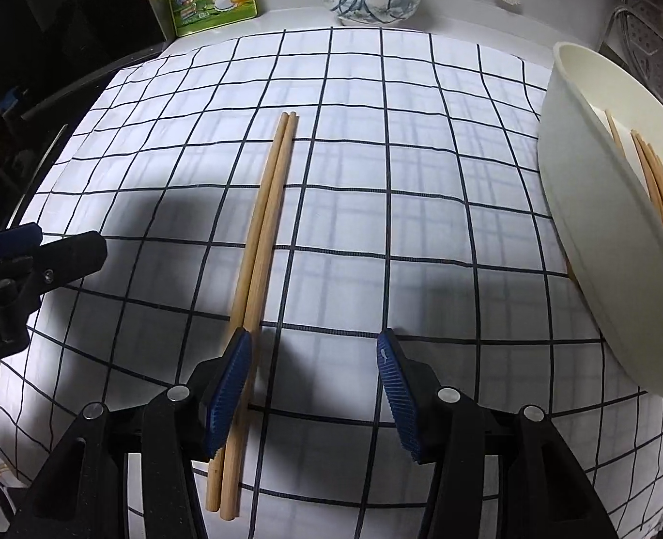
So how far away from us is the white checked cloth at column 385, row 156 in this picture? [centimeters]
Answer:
17.1
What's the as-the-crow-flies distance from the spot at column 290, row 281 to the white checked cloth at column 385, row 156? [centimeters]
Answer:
9.5
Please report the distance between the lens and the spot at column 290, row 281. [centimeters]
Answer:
14.2
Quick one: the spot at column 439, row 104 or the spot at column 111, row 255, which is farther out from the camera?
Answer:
spot at column 439, row 104
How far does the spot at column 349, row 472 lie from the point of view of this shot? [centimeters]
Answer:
10.7
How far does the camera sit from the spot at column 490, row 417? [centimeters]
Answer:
7.1
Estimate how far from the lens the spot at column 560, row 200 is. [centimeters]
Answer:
12.9
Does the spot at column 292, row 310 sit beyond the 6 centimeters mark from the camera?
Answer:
Yep.
